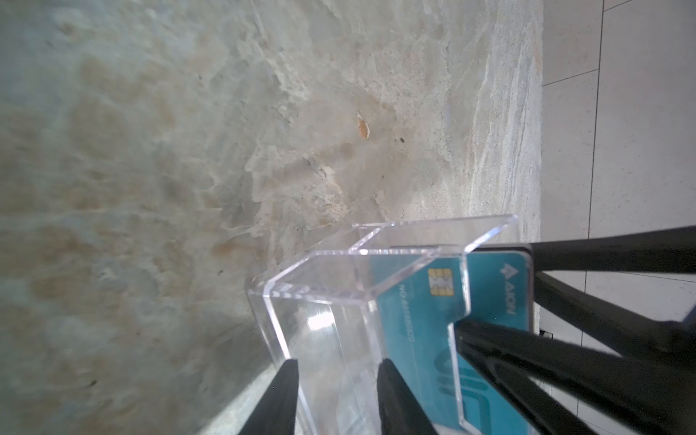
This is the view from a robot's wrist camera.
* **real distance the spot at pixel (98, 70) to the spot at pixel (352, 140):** 86 millimeters.
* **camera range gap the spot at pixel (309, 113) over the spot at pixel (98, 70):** 38 millimeters.
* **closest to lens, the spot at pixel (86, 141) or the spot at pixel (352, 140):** The spot at pixel (86, 141).
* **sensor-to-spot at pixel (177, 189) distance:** 73 millimeters.
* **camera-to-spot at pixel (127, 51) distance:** 64 millimeters.
